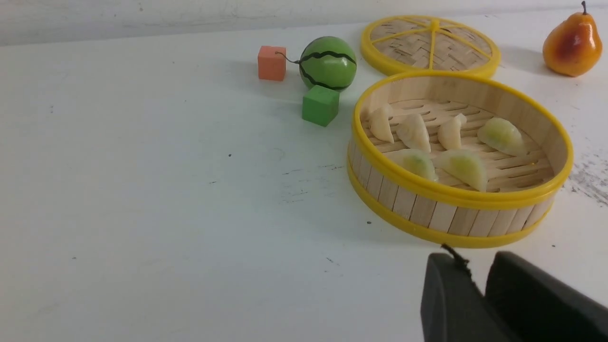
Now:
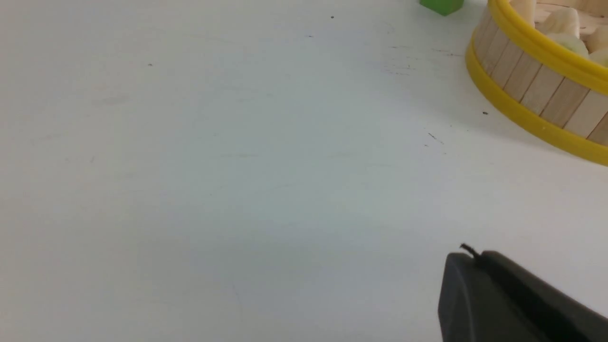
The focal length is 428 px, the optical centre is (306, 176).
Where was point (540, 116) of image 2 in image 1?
[409, 220]
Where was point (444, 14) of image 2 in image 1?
[324, 125]
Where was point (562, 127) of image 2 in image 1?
[427, 227]
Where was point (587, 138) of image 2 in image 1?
[447, 233]
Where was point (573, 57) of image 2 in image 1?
[418, 179]
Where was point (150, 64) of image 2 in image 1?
[75, 256]
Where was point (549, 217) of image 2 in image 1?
hidden
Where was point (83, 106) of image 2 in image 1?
[23, 322]
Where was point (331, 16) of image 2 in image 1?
[229, 153]
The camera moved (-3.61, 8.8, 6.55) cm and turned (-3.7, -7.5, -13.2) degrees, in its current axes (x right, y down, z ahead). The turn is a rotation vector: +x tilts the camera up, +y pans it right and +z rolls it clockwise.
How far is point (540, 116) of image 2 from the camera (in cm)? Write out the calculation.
In image 1: (409, 220)
Lens distortion: small
With the camera's turn undone = (409, 220) rotated by (3.7, 7.5, 13.2) degrees = (459, 223)
Disparity in y = 223 - 116 = 107 px
Pixels from centre = 223 - 176 = 47 px
Depth = (focal length * move down - pixels from centre * move ahead) / disparity = (428 * 8.8 - 47 * 6.55) / 107 = (3766.4 - 307.85) / 107 = 3458.55 / 107 = 32.3 cm
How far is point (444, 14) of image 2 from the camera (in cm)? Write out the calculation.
In image 1: (324, 125)
Lens distortion: small
With the camera's turn undone = (324, 125) rotated by (3.7, 7.5, 13.2) degrees = (396, 108)
Disparity in y = 108 - 14 = 94 px
Pixels from centre = 108 - 176 = -68 px
Depth = (focal length * move down - pixels from centre * move ahead) / disparity = (428 * 8.8 - (-68) * 6.55) / 94 = (3766.4 - (-445.4)) / 94 = 4211.8 / 94 = 44.8 cm
